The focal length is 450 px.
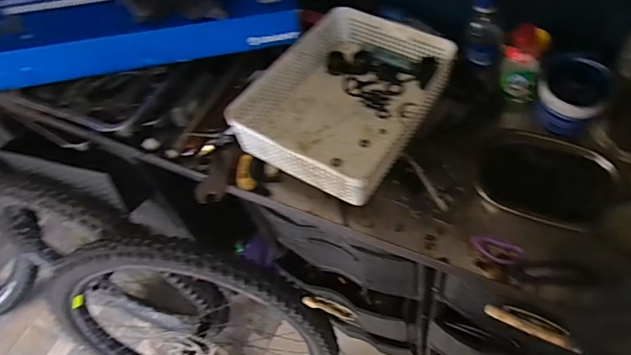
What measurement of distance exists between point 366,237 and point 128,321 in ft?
3.66

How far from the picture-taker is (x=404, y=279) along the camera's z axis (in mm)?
764

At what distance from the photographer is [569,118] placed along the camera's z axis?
0.63 m

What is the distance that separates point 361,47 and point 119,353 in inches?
41.05

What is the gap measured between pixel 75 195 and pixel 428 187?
2.531 feet

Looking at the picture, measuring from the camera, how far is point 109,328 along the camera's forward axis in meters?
1.47

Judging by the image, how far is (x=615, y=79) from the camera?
62.8 cm

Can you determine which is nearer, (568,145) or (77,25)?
(568,145)

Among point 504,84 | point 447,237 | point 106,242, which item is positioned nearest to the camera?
point 447,237

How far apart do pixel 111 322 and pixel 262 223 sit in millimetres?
839

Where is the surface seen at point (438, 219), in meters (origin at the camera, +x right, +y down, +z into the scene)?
(0.184, 0.062, 0.643)

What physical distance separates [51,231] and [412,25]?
4.525ft

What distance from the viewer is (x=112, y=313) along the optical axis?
1.49m

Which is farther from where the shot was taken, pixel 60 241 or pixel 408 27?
pixel 60 241

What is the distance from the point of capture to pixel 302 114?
0.77 meters

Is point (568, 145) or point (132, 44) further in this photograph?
point (132, 44)

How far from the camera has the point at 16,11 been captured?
75.3 centimetres

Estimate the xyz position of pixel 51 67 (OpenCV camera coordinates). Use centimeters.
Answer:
(-39.4, -16.7, 72.7)

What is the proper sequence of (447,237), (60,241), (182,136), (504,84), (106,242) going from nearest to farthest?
(447,237) < (504,84) < (182,136) < (106,242) < (60,241)

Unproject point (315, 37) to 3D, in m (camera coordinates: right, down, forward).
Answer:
(0.004, -0.242, 0.770)

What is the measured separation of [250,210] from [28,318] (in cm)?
112.8

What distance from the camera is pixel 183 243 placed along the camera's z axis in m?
0.94

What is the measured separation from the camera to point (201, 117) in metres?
0.81
